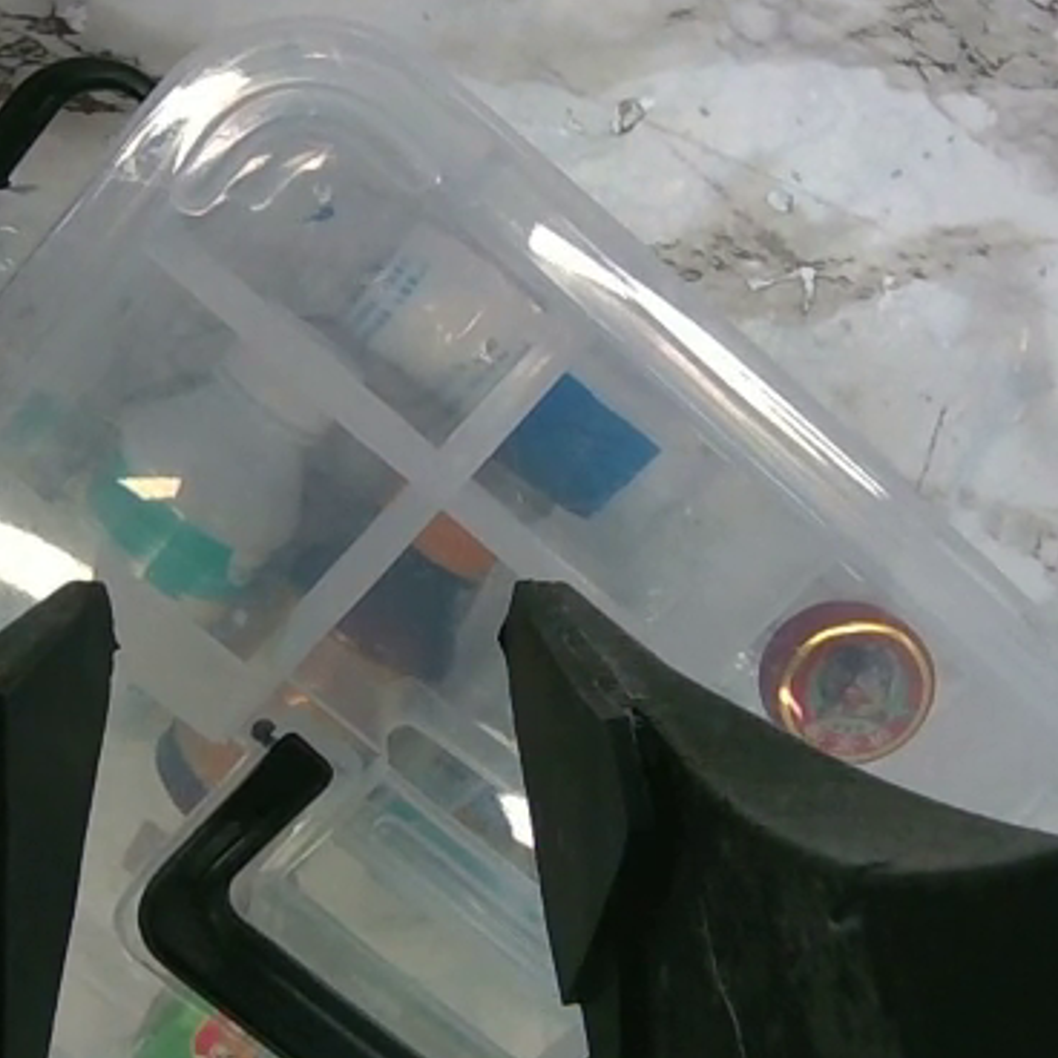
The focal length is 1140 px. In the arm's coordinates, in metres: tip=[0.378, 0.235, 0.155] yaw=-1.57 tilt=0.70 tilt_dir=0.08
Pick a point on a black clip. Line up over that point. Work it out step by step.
Black clip: pixel (205, 924)
Going straight down, the gripper lands at: (359, 435)
Offset right in the picture ≈ -0.016 m
Offset up in the picture ≈ -0.051 m
Picture right, in the arm's axes = (cos(yaw), sin(yaw)) = (cos(-1.57), sin(-1.57)) = (0.001, -1.000)
Picture up, in the arm's axes = (-sin(yaw), cos(yaw)) = (1.000, 0.001)
Move = offset right × picture right + offset up × picture up = -0.016 × (0.001, -1.000) + (-0.051) × (1.000, 0.001) = (-0.051, 0.016) m
New position = tip + move = (0.378, 0.235) + (-0.051, 0.016) = (0.327, 0.251) m
Length of the move = √((-0.051)² + 0.016²) = 0.053 m
Lined up before the move (within 0.02 m)? 0.053 ≥ 0.02, so no
